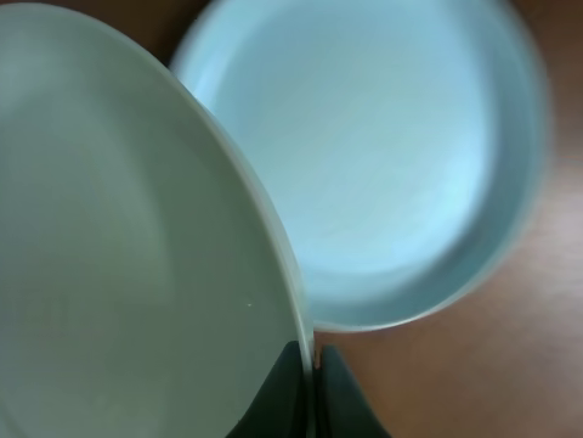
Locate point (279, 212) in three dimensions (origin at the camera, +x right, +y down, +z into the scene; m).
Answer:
(-0.006, -0.004, 0.221)

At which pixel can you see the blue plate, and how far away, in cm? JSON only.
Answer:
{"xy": [386, 159], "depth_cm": 21.6}

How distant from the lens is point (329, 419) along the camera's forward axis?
6.0 centimetres

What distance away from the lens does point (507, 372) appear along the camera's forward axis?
0.232 metres

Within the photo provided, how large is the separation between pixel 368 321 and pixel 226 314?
120mm

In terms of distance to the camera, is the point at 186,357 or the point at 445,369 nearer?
the point at 186,357

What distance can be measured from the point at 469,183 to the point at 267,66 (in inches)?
5.03

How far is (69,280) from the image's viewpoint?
12.8 cm

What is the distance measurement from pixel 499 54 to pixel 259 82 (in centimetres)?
12.9

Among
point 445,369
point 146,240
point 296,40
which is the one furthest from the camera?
point 445,369

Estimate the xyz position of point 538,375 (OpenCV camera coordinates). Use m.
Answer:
(0.150, 0.095, 0.231)

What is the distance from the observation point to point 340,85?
0.211 m

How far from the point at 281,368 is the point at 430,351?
7.15 inches

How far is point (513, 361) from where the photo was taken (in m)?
0.230

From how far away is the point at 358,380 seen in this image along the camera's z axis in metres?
0.234

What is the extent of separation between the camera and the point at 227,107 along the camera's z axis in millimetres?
209

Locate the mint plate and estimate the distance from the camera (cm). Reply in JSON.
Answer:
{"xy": [84, 245], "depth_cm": 12.4}

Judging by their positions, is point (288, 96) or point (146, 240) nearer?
point (146, 240)

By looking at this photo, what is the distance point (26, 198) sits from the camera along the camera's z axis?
0.420 ft
